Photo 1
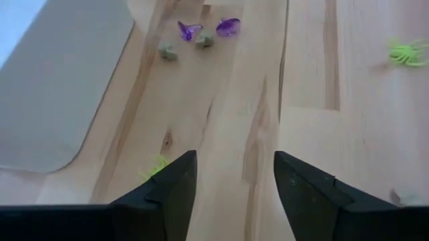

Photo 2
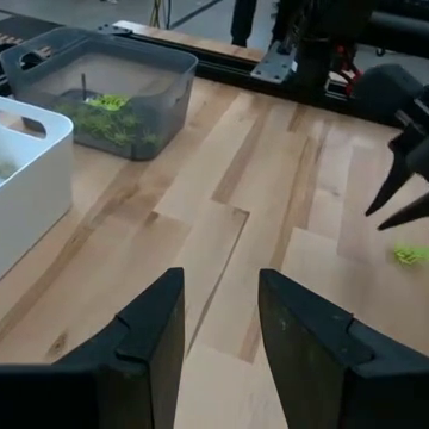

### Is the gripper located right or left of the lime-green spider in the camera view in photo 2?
left

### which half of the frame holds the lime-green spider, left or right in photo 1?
right

